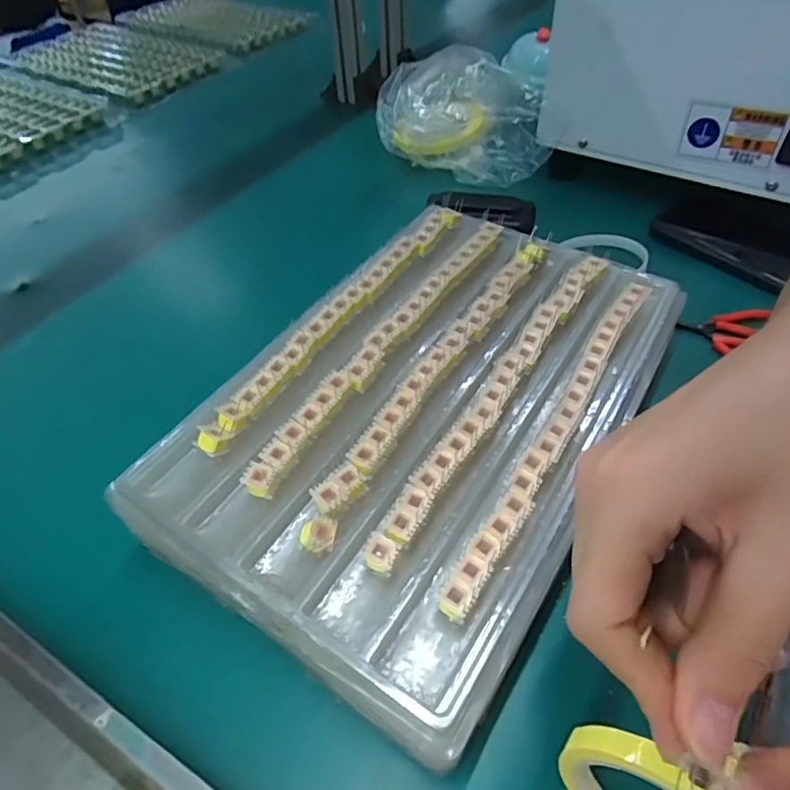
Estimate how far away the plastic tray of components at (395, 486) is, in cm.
32.6
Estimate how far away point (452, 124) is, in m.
0.55
